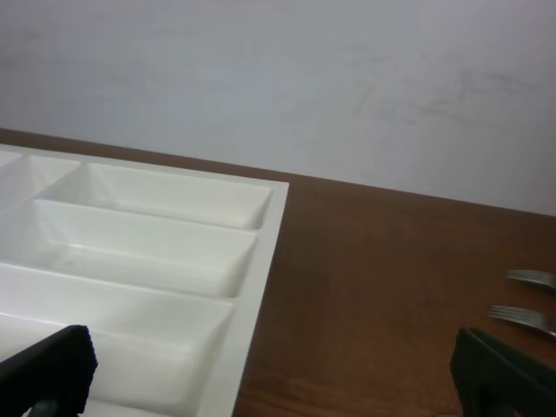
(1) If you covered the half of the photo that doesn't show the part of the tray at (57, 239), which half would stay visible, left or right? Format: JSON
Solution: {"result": "left"}
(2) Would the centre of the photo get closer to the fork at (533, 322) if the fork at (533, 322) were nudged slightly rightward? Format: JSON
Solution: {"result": "no"}
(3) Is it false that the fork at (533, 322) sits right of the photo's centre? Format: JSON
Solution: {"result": "no"}
